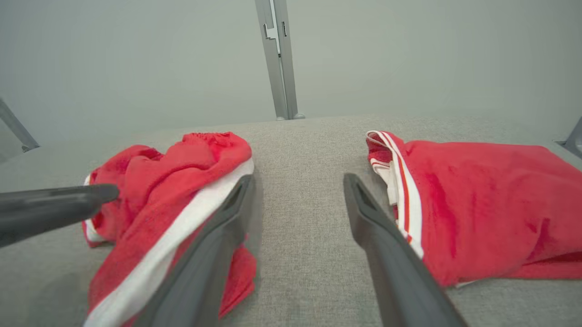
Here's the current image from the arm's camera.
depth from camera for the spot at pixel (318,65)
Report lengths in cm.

The spot at pixel (318,65) sits 62.4 cm from the camera.

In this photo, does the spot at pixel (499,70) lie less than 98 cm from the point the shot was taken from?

Yes

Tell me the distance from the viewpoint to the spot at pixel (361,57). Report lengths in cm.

From the lens, the spot at pixel (361,57) is about 59.6 cm away.

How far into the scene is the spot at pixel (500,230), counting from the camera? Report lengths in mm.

In camera coordinates, the spot at pixel (500,230) has a depth of 152 mm.

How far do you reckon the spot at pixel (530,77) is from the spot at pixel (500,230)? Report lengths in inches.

The segment joining the spot at pixel (530,77) and the spot at pixel (500,230) has a length of 26.3 in.

